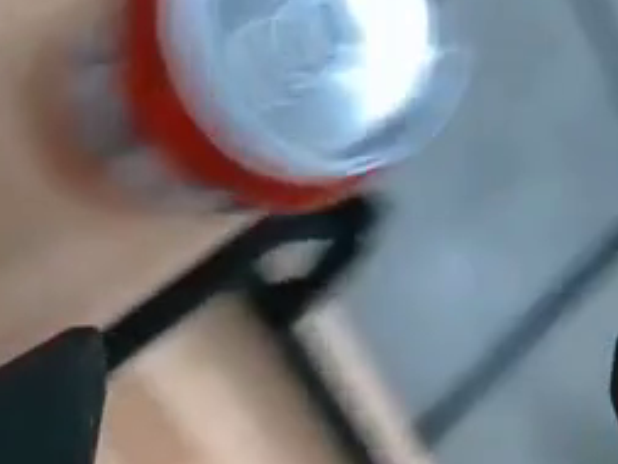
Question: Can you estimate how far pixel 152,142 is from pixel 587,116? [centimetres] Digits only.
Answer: 179

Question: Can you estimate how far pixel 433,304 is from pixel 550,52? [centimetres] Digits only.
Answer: 63

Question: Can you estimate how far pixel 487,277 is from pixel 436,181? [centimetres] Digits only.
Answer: 24

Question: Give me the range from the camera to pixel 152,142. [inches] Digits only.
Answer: 6

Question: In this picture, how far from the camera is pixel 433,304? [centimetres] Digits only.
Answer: 159

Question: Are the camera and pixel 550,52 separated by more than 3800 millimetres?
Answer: no

